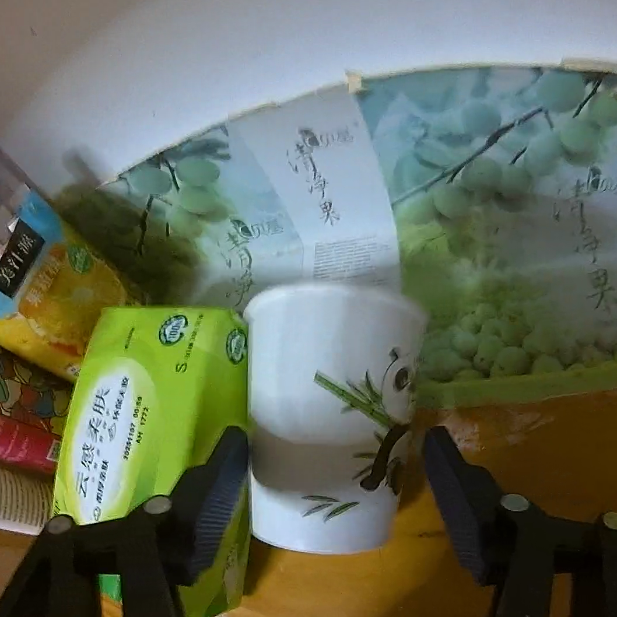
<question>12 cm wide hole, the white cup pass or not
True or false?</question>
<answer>True</answer>
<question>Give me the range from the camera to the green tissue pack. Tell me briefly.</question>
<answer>12.2 cm from the camera.</answer>
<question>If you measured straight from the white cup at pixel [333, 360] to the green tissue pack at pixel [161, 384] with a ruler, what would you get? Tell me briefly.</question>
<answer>Somewhere around 6.5 cm.</answer>
